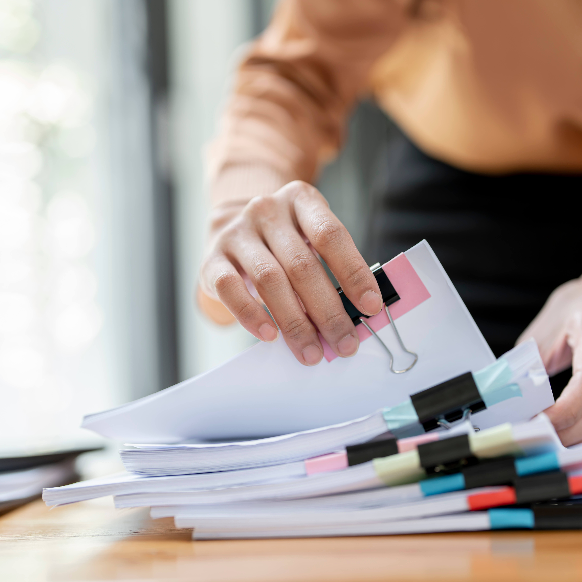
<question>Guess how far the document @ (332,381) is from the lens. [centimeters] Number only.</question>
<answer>41.2</answer>
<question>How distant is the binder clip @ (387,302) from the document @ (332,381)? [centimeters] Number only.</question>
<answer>5.2</answer>
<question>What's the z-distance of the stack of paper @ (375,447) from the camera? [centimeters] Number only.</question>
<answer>35.9</answer>
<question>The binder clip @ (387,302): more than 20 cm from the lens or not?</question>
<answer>Yes.</answer>
